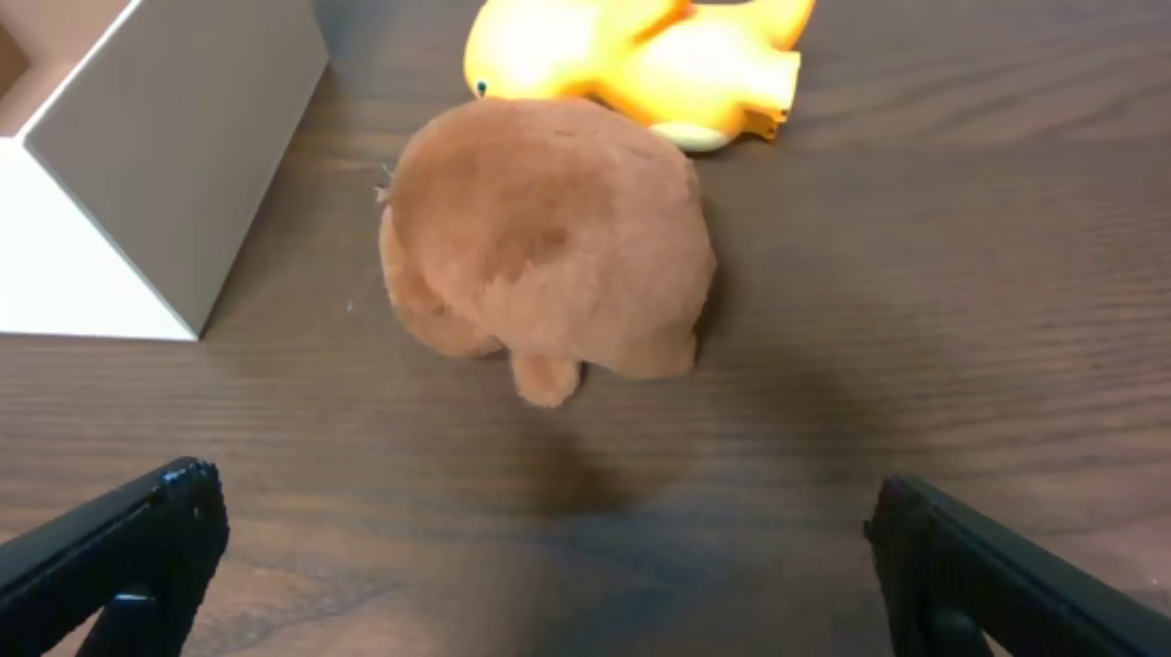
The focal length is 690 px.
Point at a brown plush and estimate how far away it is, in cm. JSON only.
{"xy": [544, 257], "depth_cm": 19.0}
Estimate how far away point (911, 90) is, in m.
0.320
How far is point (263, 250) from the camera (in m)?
0.292
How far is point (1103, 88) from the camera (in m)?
0.311
